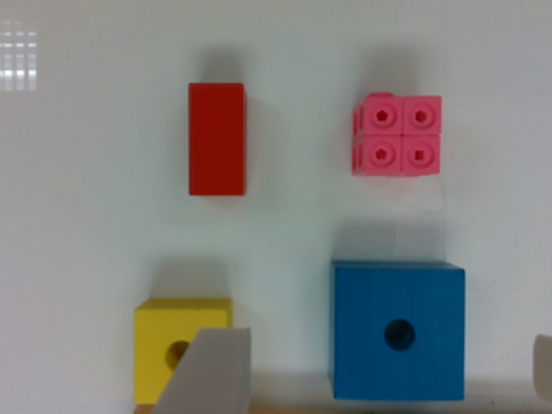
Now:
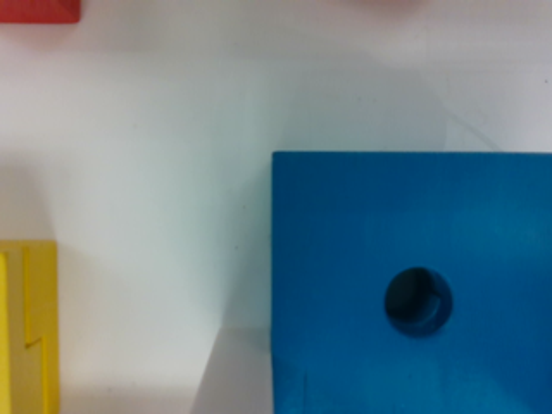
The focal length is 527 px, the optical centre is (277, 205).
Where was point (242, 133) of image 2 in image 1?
[319, 248]
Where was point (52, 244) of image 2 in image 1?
[230, 300]
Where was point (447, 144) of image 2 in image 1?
[419, 255]
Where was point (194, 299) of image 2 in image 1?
[294, 327]
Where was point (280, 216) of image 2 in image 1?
[340, 295]
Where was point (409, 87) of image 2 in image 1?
[400, 227]
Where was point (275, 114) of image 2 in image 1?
[335, 239]
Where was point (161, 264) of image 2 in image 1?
[279, 310]
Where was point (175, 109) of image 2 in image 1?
[288, 236]
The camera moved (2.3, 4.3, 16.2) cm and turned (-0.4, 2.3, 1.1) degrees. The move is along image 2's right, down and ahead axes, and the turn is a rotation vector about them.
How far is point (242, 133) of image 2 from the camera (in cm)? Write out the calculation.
In image 1: (319, 248)
Lens distortion: small
Corrected for the turn = (319, 248) rotated by (0.4, -2.3, -1.1) degrees = (299, 244)
Shift in y = 244 - 133 = 111 px
Pixels from centre = 244 - 205 = 39 px
Depth = (focal length * move down - pixels from centre * move ahead) / shift = (527 * 4.3 - 39 * 16.2) / 111 = (2266.1 - 631.8) / 111 = 1634.3 / 111 = 14.7 cm
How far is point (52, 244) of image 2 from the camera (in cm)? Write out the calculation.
In image 1: (230, 300)
Lens distortion: small
Corrected for the turn = (230, 300) rotated by (0.4, -2.3, -1.1) degrees = (210, 298)
Shift in x = 210 - 52 = 158 px
Pixels from centre = 210 - 277 = -67 px
Depth = (focal length * move right - pixels from centre * move ahead) / shift = (527 * 2.3 - (-67) * 16.2) / 158 = (1212.1 - (-1085.4)) / 158 = 2297.5 / 158 = 14.5 cm
